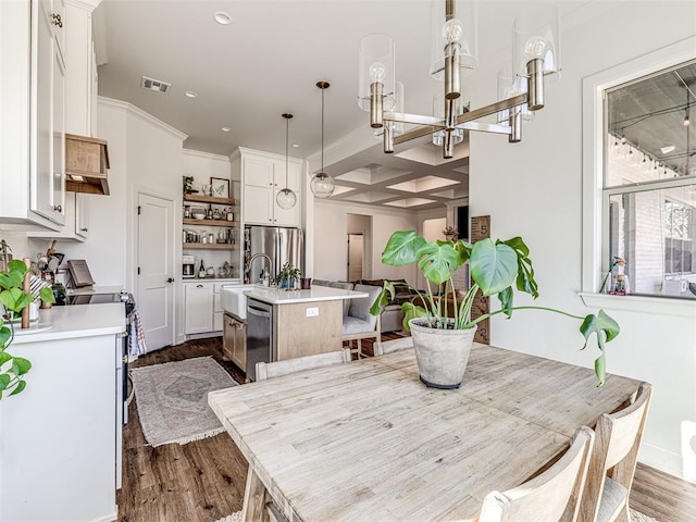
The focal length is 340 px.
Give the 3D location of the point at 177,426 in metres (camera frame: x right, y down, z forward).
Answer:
(-1.26, 1.23, 2.50)

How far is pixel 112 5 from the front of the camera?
2330 millimetres

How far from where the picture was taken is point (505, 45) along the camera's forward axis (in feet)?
8.77

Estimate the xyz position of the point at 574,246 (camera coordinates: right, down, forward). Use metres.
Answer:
(1.57, -0.10, 2.32)

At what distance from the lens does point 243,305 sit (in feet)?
11.0

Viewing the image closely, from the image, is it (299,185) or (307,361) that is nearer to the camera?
(307,361)

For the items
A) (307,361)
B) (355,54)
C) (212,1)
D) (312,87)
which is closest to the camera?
(307,361)

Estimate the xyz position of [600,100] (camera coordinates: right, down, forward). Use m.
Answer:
(1.69, -1.07, 2.25)

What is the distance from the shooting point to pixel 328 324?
3000mm

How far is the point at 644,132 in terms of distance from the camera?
216 cm

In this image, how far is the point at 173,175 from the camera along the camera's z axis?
4.79 m

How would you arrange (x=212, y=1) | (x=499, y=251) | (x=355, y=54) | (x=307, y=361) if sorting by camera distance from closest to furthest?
(x=499, y=251)
(x=307, y=361)
(x=212, y=1)
(x=355, y=54)

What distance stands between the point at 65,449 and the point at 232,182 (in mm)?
4893

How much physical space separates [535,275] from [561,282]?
0.19 meters

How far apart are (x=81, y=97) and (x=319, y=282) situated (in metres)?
3.12

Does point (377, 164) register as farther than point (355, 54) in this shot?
Yes

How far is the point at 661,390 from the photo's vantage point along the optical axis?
6.48 ft

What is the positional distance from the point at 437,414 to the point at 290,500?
0.57m

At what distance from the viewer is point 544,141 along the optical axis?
2.50 metres

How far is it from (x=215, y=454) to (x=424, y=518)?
201cm

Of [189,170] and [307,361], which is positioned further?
[189,170]

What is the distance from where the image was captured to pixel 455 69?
1302 mm

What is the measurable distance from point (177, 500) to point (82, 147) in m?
2.13
